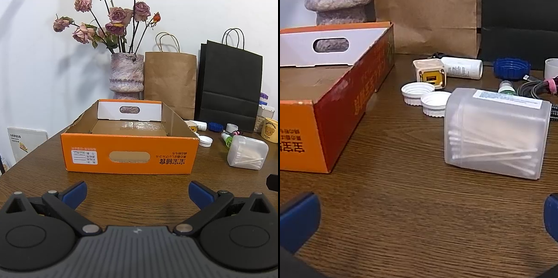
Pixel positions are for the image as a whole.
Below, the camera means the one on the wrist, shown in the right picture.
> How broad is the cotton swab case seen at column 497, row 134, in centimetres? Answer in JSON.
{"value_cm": 8.5}
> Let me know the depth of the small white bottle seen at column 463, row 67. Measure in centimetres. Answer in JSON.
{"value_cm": 49.2}
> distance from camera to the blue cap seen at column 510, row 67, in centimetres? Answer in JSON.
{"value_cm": 50.6}
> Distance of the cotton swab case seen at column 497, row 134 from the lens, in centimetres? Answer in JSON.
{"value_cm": 27.4}
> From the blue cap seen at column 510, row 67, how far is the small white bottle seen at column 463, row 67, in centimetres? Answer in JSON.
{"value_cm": 7.4}
